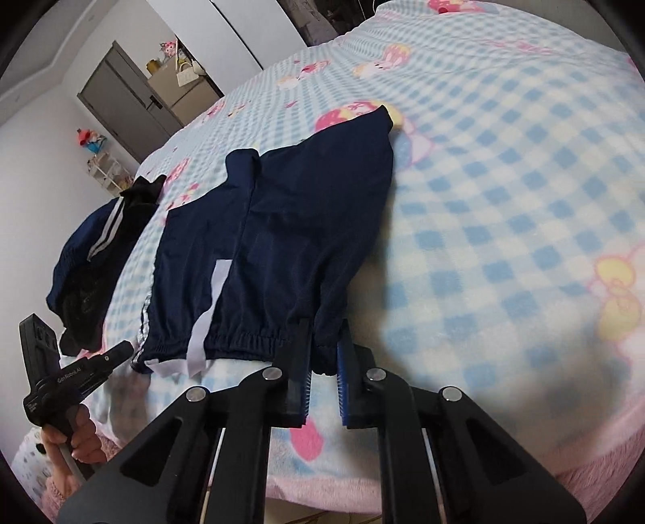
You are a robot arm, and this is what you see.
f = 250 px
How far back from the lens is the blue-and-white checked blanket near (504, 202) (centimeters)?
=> The blue-and-white checked blanket near (504, 202) sits about 12.0 centimeters away.
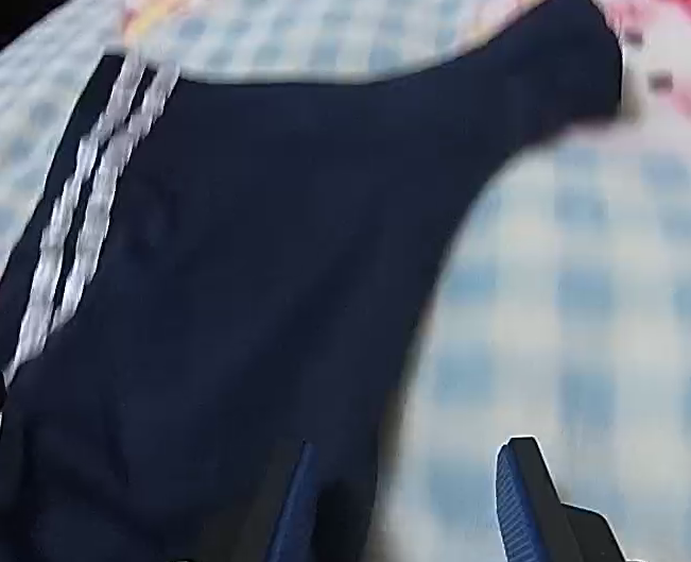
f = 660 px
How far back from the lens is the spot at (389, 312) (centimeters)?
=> The spot at (389, 312) sits about 16.8 centimeters away.
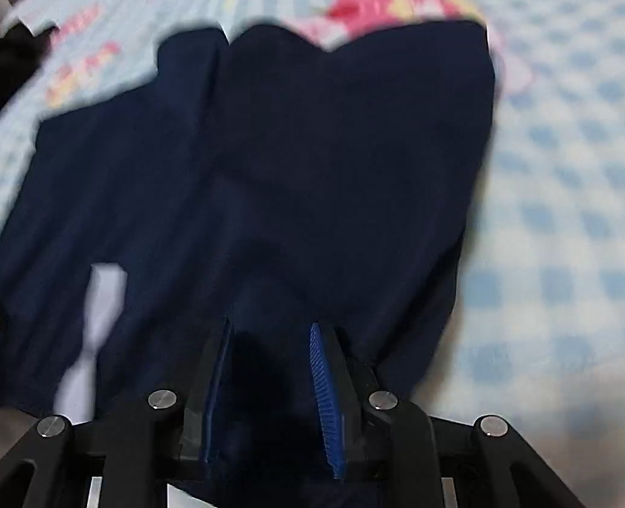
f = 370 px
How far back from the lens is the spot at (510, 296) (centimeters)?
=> The spot at (510, 296) sits about 11.7 centimeters away.
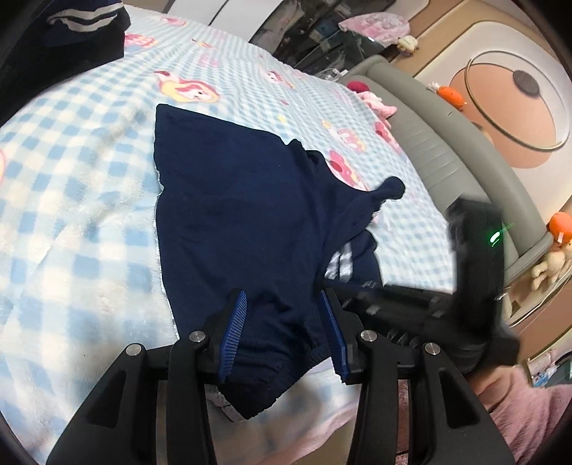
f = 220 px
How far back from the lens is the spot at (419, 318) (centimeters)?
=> The spot at (419, 318) sits about 9.6 centimeters away.
